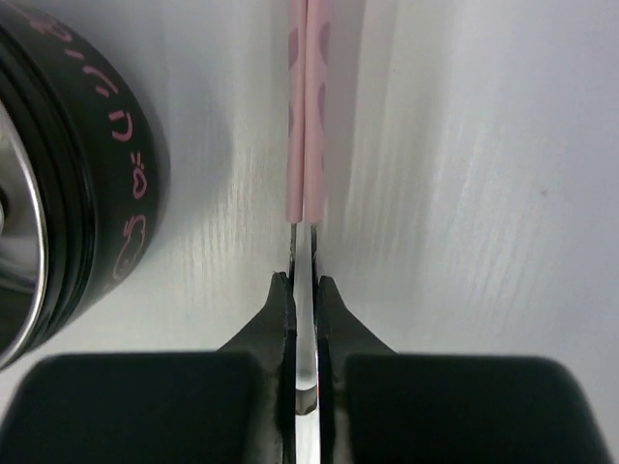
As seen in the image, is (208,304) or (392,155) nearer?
(392,155)

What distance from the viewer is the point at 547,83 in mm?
127

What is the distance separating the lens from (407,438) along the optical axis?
0.031 meters

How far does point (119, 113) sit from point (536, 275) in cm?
16.0

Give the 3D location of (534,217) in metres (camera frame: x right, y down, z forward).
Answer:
(0.083, -0.007, 0.140)

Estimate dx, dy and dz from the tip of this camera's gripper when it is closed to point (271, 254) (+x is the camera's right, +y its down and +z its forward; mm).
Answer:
(-15, -12, 6)

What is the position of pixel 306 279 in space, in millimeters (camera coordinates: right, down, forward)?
(-3, 18, 155)

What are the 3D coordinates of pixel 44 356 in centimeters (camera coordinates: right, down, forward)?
(-13.1, 5.8, 18.2)

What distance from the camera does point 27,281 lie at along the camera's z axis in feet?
0.518

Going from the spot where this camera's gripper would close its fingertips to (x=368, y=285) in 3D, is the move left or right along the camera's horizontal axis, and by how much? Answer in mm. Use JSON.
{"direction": "right", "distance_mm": 24}

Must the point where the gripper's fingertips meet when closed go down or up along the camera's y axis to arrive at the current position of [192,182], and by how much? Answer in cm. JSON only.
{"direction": "up", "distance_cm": 4.1}

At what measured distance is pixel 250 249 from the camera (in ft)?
0.510

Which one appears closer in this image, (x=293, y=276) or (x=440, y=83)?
(x=440, y=83)

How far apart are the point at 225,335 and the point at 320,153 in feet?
0.296

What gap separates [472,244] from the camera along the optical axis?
0.146m

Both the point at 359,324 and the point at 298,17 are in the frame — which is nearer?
the point at 359,324

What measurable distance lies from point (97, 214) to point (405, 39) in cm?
11.2

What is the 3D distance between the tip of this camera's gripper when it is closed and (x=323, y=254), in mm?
14

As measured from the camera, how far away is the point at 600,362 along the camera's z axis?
15.4 cm

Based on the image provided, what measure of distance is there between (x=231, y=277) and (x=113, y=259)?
0.168 feet

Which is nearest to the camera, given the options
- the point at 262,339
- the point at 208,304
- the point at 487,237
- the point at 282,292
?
the point at 262,339

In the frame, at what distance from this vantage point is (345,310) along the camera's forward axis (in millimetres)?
106

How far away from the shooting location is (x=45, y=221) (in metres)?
0.089

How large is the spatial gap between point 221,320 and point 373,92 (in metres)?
0.113

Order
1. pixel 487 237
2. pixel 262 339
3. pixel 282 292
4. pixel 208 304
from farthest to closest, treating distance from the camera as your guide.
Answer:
1. pixel 208 304
2. pixel 487 237
3. pixel 282 292
4. pixel 262 339

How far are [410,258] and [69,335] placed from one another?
161mm

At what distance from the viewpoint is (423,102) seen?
0.133 m
